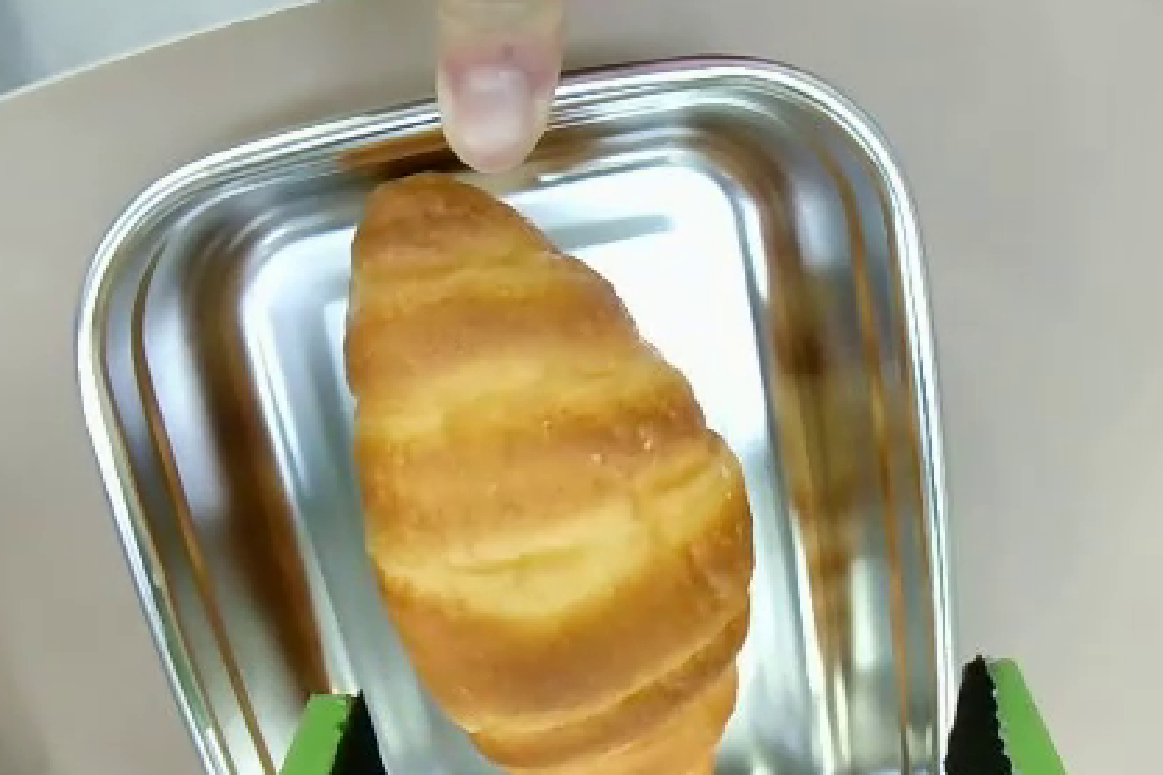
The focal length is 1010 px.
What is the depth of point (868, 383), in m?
0.17
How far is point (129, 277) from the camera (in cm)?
13.7
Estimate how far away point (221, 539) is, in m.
0.17
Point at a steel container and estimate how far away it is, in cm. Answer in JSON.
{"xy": [868, 425], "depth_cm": 17.0}
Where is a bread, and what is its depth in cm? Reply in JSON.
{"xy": [548, 508], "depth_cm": 15.9}
